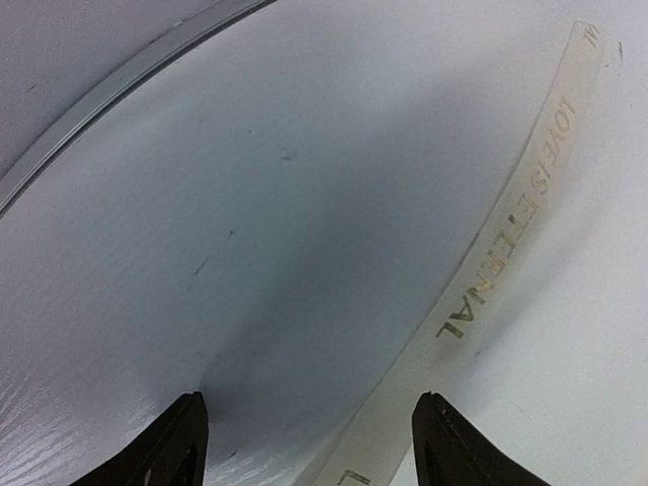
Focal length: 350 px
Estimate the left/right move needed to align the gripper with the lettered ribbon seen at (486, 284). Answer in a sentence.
I need to move sideways to line up with the lettered ribbon seen at (486, 284), and the move is 5.9 centimetres right.

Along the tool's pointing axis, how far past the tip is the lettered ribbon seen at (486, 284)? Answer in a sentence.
The axial distance from the jaws to the lettered ribbon seen at (486, 284) is 3.0 centimetres.

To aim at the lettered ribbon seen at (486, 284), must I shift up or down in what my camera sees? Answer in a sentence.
For pointing at the lettered ribbon seen at (486, 284), the required shift in the wrist image is up.

